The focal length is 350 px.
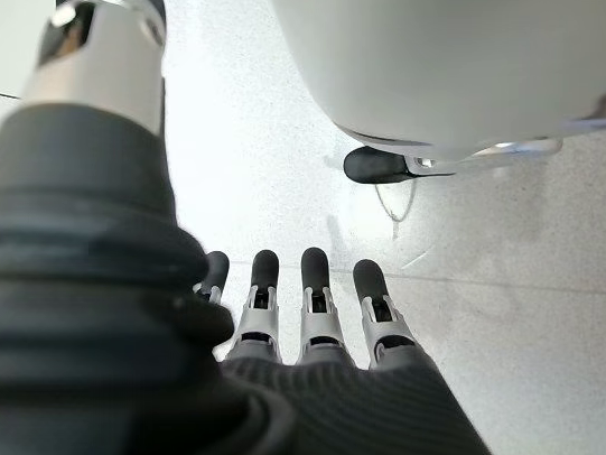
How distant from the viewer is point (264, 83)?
638 mm

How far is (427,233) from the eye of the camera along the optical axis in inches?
25.75

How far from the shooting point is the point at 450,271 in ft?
2.147

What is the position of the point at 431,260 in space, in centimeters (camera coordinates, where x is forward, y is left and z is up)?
(65.7, -22.9, -5.6)

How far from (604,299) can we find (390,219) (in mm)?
358

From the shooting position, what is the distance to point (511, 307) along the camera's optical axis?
648 millimetres

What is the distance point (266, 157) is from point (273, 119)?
7.4 cm

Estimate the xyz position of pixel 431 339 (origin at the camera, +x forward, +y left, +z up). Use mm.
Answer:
(663, -224, -192)

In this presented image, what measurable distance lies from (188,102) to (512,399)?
0.781 meters

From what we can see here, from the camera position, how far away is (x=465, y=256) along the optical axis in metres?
0.648

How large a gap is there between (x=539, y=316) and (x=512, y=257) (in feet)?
0.348

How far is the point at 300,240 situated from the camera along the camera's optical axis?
26.20 inches

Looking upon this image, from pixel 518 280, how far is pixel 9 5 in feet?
3.097

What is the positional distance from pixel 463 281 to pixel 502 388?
18.5 centimetres

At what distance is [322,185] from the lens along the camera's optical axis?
2.159 ft

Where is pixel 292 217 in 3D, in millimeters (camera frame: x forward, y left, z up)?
(663, 20, 19)

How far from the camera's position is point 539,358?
653 millimetres

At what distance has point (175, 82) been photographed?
65.0 centimetres
